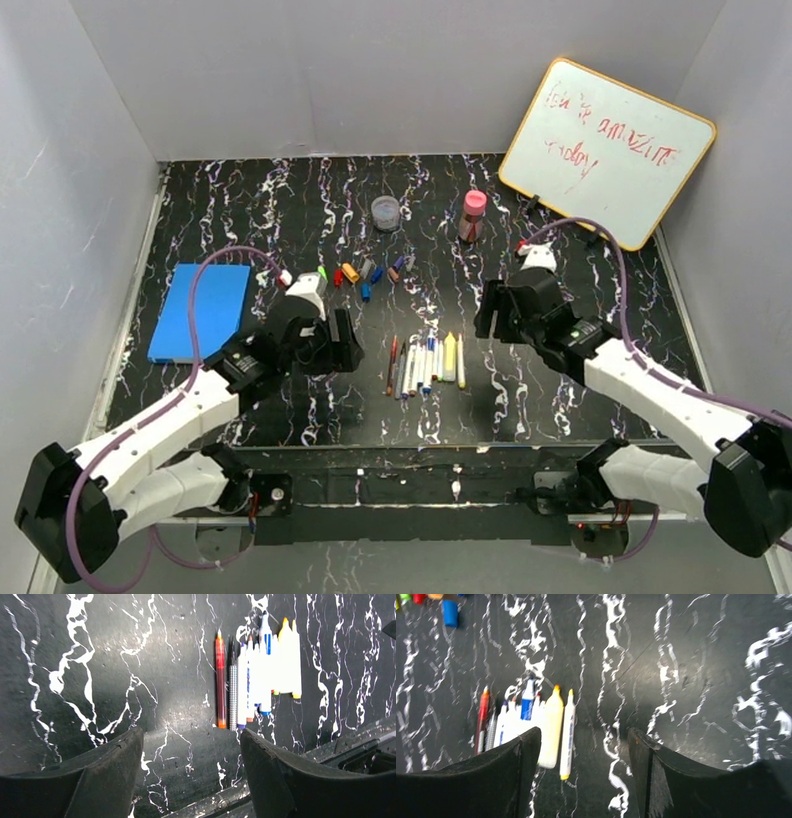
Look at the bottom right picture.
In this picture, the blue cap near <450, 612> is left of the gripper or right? left
